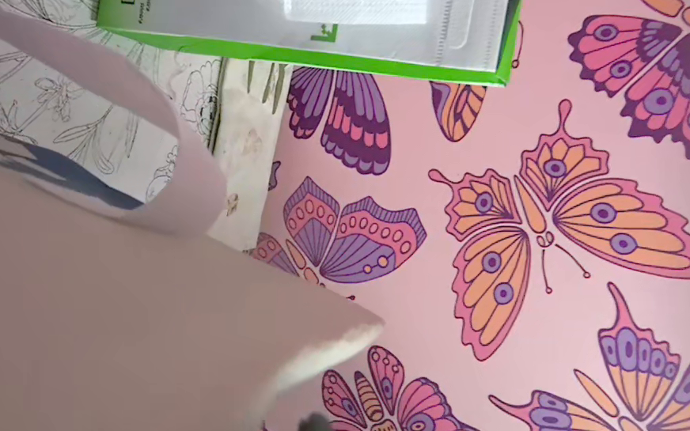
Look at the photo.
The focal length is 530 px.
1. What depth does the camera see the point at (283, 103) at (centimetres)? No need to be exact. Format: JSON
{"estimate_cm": 64}
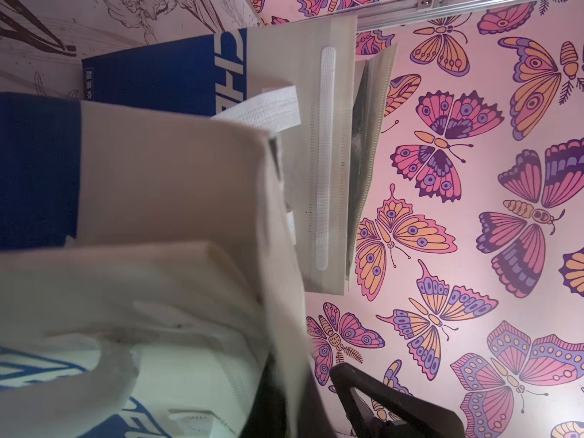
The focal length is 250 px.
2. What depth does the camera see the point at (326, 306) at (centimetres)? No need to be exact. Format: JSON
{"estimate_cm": 66}
